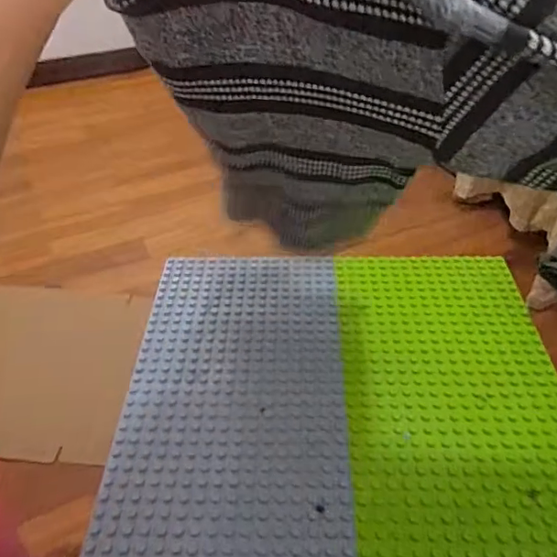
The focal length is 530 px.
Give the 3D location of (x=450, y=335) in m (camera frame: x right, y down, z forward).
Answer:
(0.221, 0.073, 0.688)

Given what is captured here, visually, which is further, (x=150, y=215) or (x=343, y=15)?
(x=150, y=215)

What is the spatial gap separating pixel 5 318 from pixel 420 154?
0.95 metres

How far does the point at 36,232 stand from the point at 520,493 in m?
1.17

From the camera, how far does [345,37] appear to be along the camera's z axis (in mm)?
346

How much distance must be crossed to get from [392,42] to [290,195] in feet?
0.73

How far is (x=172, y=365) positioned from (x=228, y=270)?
0.18 metres

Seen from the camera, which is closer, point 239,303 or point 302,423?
point 302,423

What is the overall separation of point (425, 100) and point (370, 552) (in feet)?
1.31

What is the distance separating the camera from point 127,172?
1625mm

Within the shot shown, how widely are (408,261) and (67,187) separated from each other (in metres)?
1.11

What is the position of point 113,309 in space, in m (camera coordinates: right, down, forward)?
(-0.370, 0.067, 1.200)

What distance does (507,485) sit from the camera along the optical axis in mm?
546

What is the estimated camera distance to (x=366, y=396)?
24.52 inches

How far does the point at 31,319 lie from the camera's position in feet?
3.66

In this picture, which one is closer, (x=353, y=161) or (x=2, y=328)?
(x=353, y=161)

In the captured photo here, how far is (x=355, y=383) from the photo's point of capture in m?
0.63

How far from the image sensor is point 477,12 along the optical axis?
0.939 feet

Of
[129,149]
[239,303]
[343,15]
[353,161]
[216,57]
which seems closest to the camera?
[343,15]

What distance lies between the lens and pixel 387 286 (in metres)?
0.76

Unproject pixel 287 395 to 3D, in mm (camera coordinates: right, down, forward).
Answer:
(10, 135, 628)

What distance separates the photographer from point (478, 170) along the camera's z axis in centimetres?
42.1

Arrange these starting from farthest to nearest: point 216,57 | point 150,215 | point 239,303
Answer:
point 150,215 → point 239,303 → point 216,57
